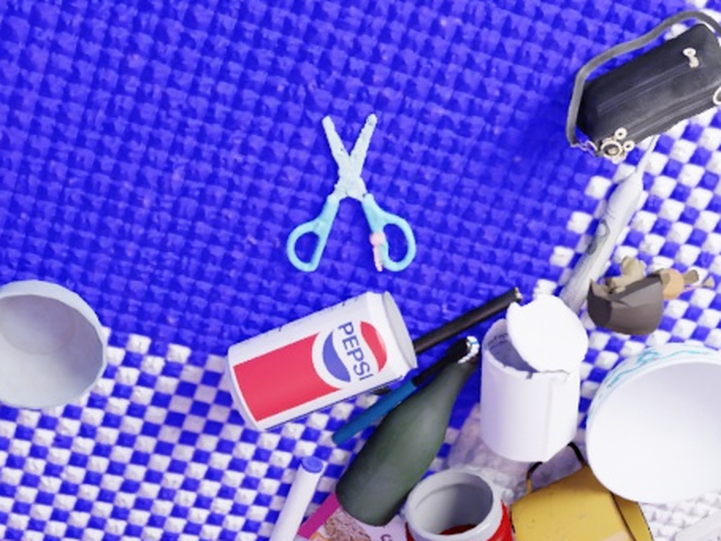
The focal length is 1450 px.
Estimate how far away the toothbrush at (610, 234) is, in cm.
107.4
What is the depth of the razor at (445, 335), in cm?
112.9
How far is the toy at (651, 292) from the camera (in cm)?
110.1
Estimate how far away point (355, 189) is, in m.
1.041
